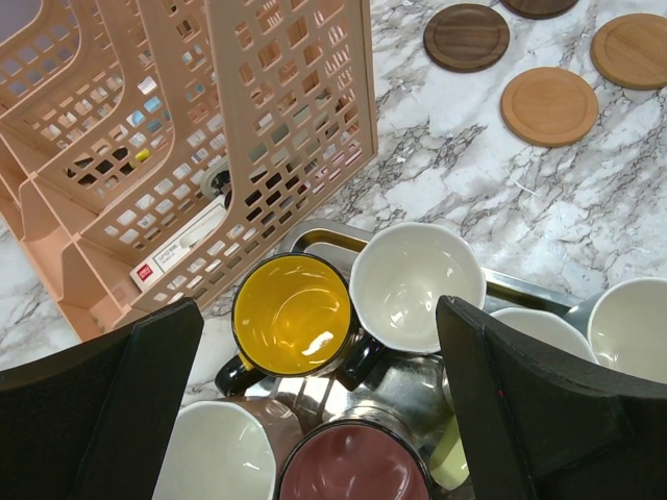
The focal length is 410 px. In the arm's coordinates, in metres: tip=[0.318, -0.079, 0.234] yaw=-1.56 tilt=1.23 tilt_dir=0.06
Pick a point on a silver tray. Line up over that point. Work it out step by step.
Silver tray: pixel (403, 385)
Going straight down, the gripper lands at: (351, 349)
Offset right in the image ~ 0.035 m
Offset up in the image ~ -0.019 m
Image right, in the arm's axes = (cos(yaw), sin(yaw)) = (cos(-1.56), sin(-1.56)) = (0.011, -1.000)
Image up, in the arm's axes = (-sin(yaw), cos(yaw)) = (1.000, 0.011)
Move = offset right * image right + offset up * image up = 0.035 * (0.011, -1.000) + (-0.019) * (1.000, 0.011) = (-0.019, -0.035) m
New position = tip + move = (0.318, -0.079) + (-0.019, -0.035) = (0.299, -0.114) m
Distance to move = sqrt((-0.019)**2 + (-0.035)**2) = 0.040 m
Lined up before the move (within 0.02 m)? 0.040 >= 0.02, so no
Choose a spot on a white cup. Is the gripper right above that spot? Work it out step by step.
White cup: pixel (413, 263)
Going straight down, the gripper lands at: (351, 349)
Offset right in the image ~ 0.044 m
Offset up in the image ~ 0.056 m
Image right, in the arm's axes = (cos(yaw), sin(yaw)) = (cos(-1.56), sin(-1.56)) = (0.011, -1.000)
Image up, in the arm's axes = (-sin(yaw), cos(yaw)) = (1.000, 0.011)
Move = offset right * image right + offset up * image up = 0.044 * (0.011, -1.000) + 0.056 * (1.000, 0.011) = (0.056, -0.043) m
New position = tip + move = (0.318, -0.079) + (0.056, -0.043) = (0.374, -0.122) m
Distance to move = sqrt(0.056**2 + (-0.043)**2) = 0.071 m
Lined up (within 0.02 m)? 0.071 >= 0.02, so no
